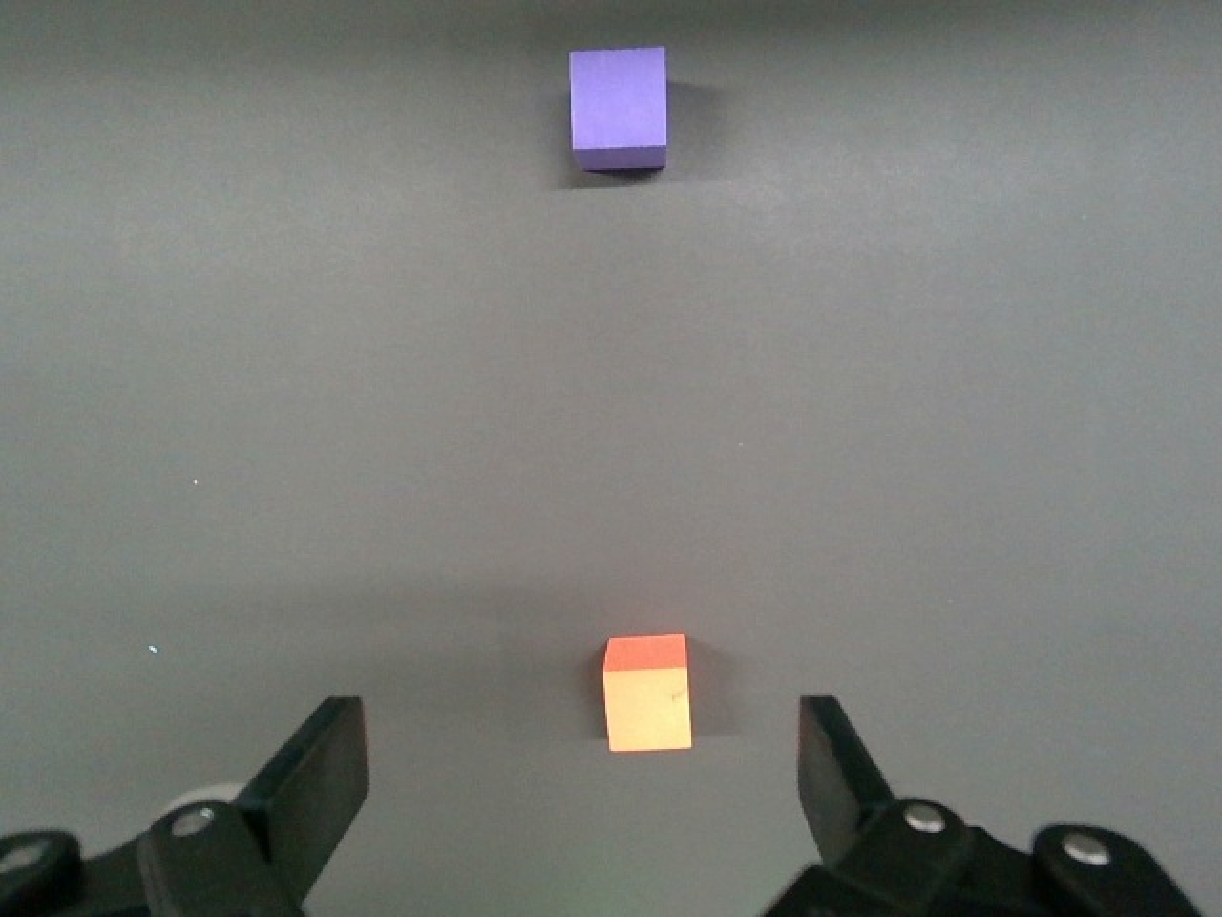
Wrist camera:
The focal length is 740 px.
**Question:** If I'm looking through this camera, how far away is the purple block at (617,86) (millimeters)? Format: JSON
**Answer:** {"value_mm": 469}

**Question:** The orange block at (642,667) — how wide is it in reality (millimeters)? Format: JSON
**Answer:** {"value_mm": 59}

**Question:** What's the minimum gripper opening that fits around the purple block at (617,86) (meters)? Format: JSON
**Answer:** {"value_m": 0.060}

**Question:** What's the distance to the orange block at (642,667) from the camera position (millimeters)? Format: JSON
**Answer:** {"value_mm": 535}

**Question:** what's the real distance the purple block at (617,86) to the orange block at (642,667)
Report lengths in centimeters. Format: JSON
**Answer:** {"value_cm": 39.4}

